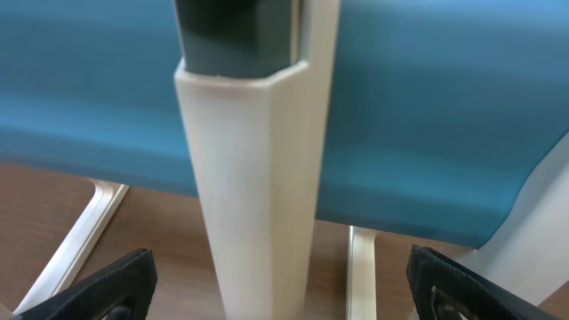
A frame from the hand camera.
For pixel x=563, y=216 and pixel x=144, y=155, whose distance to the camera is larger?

Pixel x=144, y=155

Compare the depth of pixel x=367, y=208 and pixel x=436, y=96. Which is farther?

Pixel x=367, y=208

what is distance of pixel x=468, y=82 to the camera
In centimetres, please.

7.0cm

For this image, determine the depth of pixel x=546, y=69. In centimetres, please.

6.5cm

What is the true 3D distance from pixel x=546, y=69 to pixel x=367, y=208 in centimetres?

5.6cm

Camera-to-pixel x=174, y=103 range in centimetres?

8.7cm

